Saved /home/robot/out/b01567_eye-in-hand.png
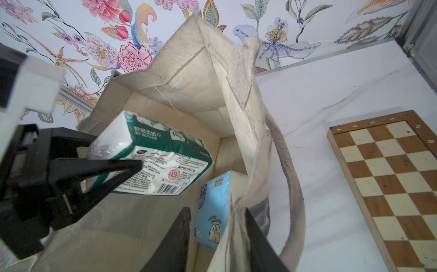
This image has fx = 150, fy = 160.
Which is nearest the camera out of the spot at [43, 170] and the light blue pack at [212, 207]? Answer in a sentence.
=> Of the spot at [43, 170] and the light blue pack at [212, 207], the one in front from the camera's view is the spot at [43, 170].
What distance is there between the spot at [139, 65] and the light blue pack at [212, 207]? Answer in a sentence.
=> The straight-line distance between the spot at [139, 65] and the light blue pack at [212, 207] is 53.6 cm.
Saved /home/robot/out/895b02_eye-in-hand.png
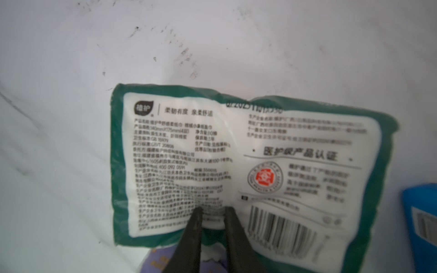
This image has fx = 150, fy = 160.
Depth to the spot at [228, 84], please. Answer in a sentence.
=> In camera coordinates, the spot at [228, 84] has a depth of 12.7 cm.
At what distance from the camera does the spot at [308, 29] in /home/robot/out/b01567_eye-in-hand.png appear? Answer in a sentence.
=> Along the camera's viewing axis, the spot at [308, 29] in /home/robot/out/b01567_eye-in-hand.png is 40.8 cm out.
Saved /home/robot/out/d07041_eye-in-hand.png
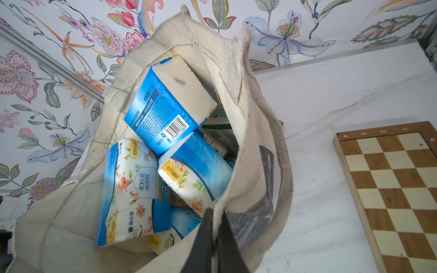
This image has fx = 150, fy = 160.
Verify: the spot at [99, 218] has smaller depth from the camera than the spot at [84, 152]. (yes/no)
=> Yes
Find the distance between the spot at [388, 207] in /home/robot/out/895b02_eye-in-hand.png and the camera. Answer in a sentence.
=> The distance between the lens and the spot at [388, 207] in /home/robot/out/895b02_eye-in-hand.png is 12.2 cm.
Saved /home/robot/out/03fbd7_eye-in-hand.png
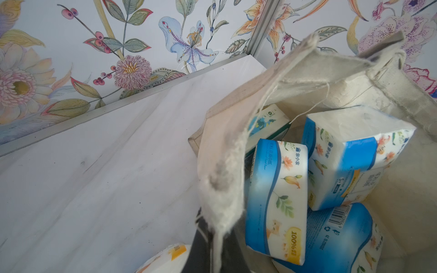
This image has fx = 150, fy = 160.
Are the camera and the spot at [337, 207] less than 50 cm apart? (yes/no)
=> Yes
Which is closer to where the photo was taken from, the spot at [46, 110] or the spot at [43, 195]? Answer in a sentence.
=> Weighing the spot at [46, 110] against the spot at [43, 195] for camera distance, the nearer is the spot at [43, 195].
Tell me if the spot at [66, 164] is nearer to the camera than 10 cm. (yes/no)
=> No
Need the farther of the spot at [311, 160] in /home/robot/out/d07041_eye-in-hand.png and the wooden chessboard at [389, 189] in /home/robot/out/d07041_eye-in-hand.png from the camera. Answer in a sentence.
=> Checking the spot at [311, 160] in /home/robot/out/d07041_eye-in-hand.png against the wooden chessboard at [389, 189] in /home/robot/out/d07041_eye-in-hand.png, the farther from the camera turns out to be the spot at [311, 160] in /home/robot/out/d07041_eye-in-hand.png.
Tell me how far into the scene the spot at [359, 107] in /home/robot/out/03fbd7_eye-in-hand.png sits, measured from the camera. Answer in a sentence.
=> The distance between the lens and the spot at [359, 107] in /home/robot/out/03fbd7_eye-in-hand.png is 18.8 cm.
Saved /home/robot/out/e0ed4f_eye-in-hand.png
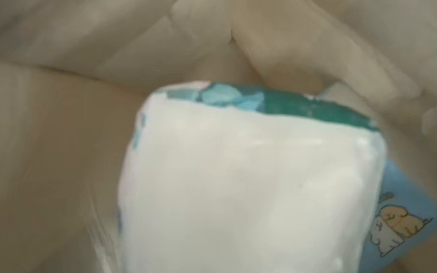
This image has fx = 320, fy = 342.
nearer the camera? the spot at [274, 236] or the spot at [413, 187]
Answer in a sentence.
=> Out of the spot at [274, 236] and the spot at [413, 187], closest to the camera is the spot at [274, 236].
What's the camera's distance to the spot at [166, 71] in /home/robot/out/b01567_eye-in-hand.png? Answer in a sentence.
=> The distance between the lens and the spot at [166, 71] in /home/robot/out/b01567_eye-in-hand.png is 16.9 cm.
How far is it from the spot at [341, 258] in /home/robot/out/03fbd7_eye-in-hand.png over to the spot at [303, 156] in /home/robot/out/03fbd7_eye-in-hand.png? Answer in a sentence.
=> The estimated distance from the spot at [303, 156] in /home/robot/out/03fbd7_eye-in-hand.png to the spot at [341, 258] in /home/robot/out/03fbd7_eye-in-hand.png is 11.5 cm.
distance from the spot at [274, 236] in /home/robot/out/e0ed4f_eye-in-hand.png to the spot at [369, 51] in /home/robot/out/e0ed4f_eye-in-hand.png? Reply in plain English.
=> Straight-line distance, the spot at [274, 236] in /home/robot/out/e0ed4f_eye-in-hand.png to the spot at [369, 51] in /home/robot/out/e0ed4f_eye-in-hand.png: 17.1 cm.
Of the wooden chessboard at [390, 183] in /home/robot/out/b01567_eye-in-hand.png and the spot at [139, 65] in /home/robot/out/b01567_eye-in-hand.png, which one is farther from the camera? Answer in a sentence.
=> Measured from the camera, the farther of the spot at [139, 65] in /home/robot/out/b01567_eye-in-hand.png and the wooden chessboard at [390, 183] in /home/robot/out/b01567_eye-in-hand.png is the spot at [139, 65] in /home/robot/out/b01567_eye-in-hand.png.
